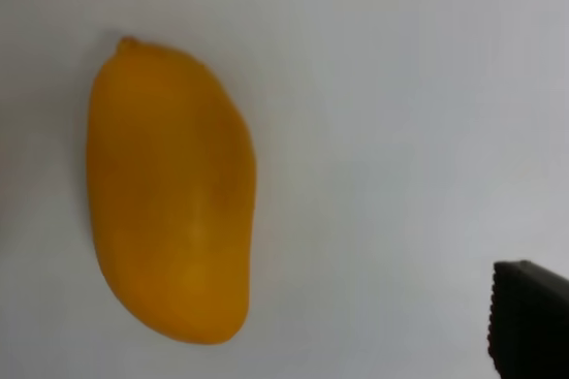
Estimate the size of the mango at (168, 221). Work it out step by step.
True span: about 11.6 cm
Opposite edges: (165, 334), (175, 48)
Span in pixels = sqrt((175 - 165)^2 + (334 - 48)^2) = 286 px
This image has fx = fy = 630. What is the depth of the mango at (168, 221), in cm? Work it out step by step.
Depth = focal length * true span / span in pixels = 630 * 11.6 / 286 = 25.6 cm
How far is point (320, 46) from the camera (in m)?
0.275
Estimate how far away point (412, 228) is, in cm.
27.7
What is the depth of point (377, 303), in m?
0.281
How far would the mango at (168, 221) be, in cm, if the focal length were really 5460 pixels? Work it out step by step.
Depth = focal length * true span / span in pixels = 5460 * 11.6 / 286 = 221.5 cm
